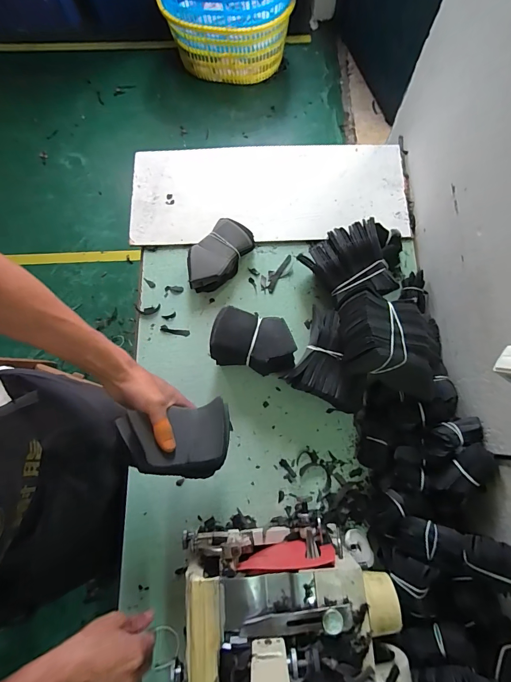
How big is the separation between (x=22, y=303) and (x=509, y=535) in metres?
0.66

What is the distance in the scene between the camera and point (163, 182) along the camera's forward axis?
0.71 meters

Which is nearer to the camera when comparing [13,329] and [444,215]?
[13,329]

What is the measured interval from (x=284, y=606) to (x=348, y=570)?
0.287 feet

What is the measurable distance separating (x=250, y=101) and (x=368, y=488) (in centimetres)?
168.3

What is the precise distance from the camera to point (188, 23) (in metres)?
1.39

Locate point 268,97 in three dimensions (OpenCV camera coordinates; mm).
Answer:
(62, -1117, 1603)

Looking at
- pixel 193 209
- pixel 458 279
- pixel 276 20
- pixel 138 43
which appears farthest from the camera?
pixel 138 43

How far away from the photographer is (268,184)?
0.70 meters

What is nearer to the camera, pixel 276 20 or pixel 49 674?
pixel 49 674

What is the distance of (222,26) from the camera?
4.556 feet

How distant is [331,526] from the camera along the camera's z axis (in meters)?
0.55

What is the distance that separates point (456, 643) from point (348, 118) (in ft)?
5.89

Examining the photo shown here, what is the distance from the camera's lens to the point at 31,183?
150.9cm

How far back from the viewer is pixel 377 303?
0.51 meters

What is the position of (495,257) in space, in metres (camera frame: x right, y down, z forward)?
(0.329, -0.115, 0.478)

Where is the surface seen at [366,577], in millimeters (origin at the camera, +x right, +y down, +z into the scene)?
(140, 299, 441)

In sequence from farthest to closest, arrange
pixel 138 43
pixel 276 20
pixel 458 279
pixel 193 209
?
1. pixel 138 43
2. pixel 276 20
3. pixel 193 209
4. pixel 458 279

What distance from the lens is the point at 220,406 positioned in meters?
0.46

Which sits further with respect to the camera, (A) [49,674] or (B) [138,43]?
(B) [138,43]

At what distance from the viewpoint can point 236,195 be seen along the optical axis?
69.4cm

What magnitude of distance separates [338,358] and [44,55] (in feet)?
7.07

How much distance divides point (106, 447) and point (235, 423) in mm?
205
